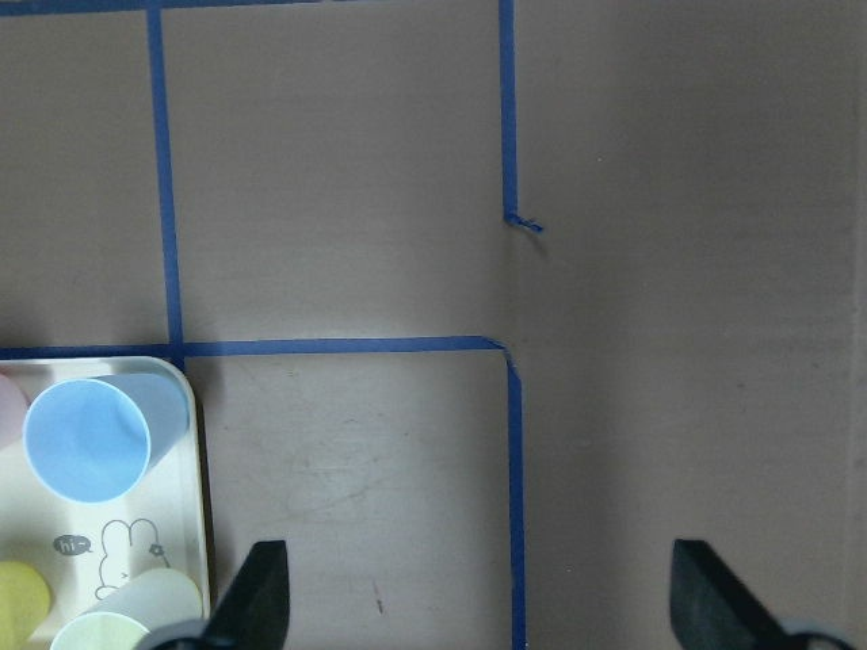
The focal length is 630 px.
Robot, is the blue cup under 20 centimeters from your finger tips?
No.
